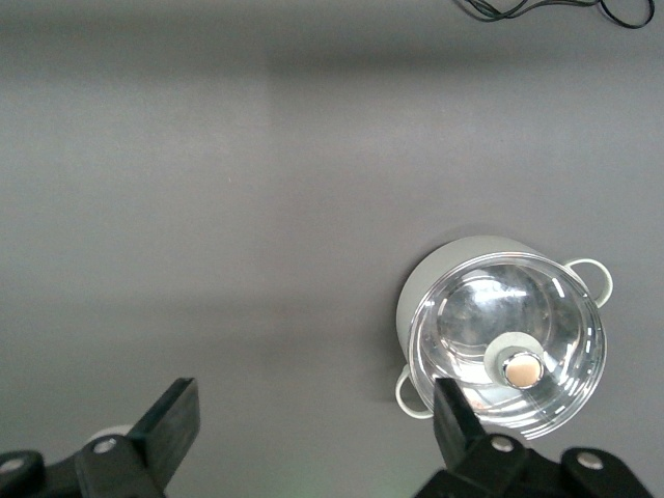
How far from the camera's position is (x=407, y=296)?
57.2 centimetres

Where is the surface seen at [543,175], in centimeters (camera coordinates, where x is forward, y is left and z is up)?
(58.6, -30.6, 11.0)

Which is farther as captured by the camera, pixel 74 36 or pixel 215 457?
pixel 215 457

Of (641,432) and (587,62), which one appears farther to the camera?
(641,432)

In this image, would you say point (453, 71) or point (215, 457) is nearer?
point (453, 71)

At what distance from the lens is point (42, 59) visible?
0.590 metres

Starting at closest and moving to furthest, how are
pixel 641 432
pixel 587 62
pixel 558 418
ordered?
1. pixel 558 418
2. pixel 587 62
3. pixel 641 432

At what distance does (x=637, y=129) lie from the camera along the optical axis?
1.864 feet

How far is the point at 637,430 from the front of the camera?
2.114 ft

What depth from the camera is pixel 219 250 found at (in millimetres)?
626

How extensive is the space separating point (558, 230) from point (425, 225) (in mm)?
198

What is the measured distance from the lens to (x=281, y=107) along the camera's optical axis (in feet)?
1.923

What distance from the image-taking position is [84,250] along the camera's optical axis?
25.04 inches

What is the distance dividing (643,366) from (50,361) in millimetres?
968

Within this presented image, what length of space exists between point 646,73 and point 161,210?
2.397ft

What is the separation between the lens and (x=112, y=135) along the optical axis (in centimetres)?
60.4

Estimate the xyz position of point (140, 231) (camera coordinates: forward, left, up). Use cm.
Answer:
(62.7, 30.5, 2.9)

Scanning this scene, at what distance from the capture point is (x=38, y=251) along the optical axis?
2.097ft

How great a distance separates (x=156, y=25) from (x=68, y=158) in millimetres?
241

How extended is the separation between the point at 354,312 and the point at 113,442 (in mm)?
533

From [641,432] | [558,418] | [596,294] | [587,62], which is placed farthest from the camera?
[641,432]

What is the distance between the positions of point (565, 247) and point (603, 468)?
1.927ft

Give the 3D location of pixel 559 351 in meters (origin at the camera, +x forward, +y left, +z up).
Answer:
(0.545, -0.307, -0.138)
